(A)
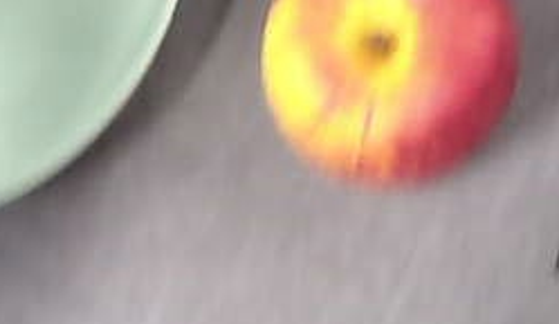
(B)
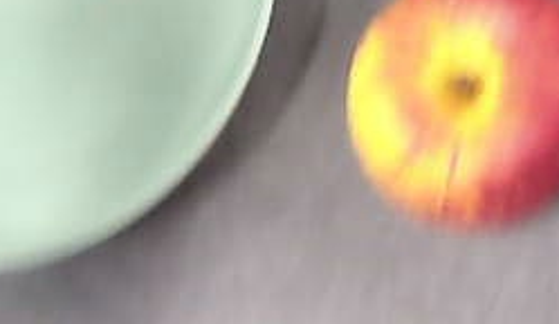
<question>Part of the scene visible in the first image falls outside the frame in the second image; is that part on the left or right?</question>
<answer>right</answer>
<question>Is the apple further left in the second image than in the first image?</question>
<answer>no</answer>
